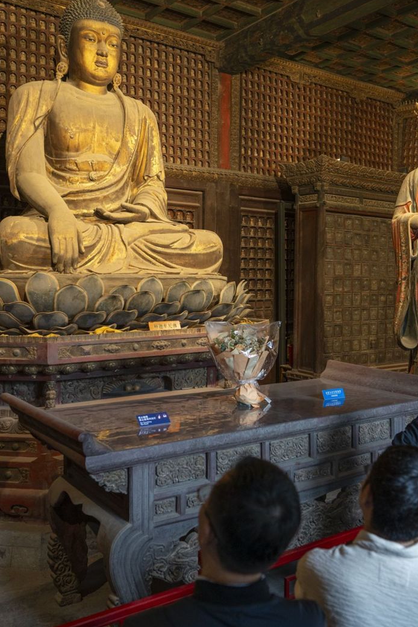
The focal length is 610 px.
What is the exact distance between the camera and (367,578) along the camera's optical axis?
131 centimetres

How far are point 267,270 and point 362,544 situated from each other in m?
6.41

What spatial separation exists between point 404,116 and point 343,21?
331cm

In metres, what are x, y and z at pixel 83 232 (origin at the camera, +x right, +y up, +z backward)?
(-1.01, 0.66, -4.98)

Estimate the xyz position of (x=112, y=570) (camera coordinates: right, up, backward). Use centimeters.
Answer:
(-31, -84, -207)

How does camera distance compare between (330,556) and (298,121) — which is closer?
(330,556)

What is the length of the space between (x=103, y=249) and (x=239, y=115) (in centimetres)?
316

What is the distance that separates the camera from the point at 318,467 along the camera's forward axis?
2.67 m

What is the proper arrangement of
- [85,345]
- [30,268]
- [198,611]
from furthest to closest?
[30,268] → [85,345] → [198,611]

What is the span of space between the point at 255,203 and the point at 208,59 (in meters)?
1.77

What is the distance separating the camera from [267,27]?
21.0ft

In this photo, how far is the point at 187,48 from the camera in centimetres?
691

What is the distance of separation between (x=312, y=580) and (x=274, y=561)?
240mm

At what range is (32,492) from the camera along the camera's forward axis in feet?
11.6

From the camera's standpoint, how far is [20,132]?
539 cm

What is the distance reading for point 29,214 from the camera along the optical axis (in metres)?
5.19

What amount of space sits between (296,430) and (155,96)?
5.23 meters

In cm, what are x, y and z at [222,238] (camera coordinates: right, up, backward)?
(16, 89, -727)

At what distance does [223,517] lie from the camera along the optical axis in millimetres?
1133

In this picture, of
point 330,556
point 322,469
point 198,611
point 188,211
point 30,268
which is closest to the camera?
point 198,611

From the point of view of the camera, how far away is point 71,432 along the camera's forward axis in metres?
2.13

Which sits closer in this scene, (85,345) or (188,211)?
(85,345)
